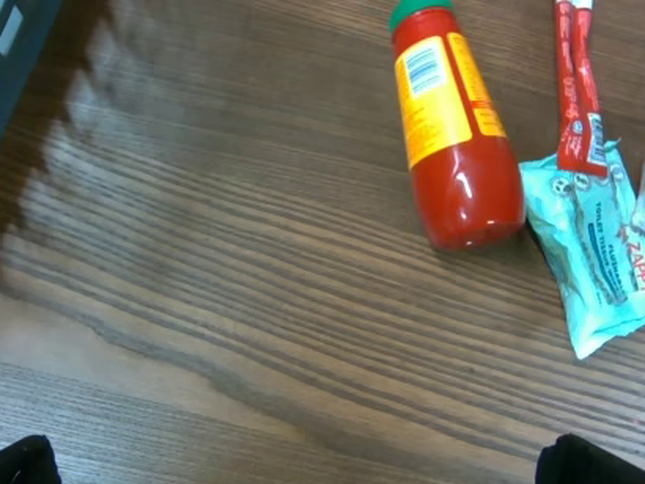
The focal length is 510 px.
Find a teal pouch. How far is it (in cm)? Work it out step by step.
Position in the image: (579, 205)
Edge pixels: (570, 173), (626, 334)
Apparent span = √((626 - 570)² + (334 - 173)²) = 170 px
Real span ≈ 10.5 cm
Depth = focal length × real span / apparent span = 510 × 10.5 / 170 = 31.5 cm
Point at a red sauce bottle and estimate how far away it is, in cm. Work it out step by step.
Position in the image: (460, 156)
Edge pixels: (405, 129), (494, 111)
Apparent span = √((494 - 405)² + (129 - 111)²) = 91 px
Real span ≈ 5.1 cm
Depth = focal length × real span / apparent span = 510 × 5.1 / 91 = 28.6 cm
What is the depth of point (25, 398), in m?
0.32
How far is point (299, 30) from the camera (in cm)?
34.6
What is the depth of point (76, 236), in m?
0.33
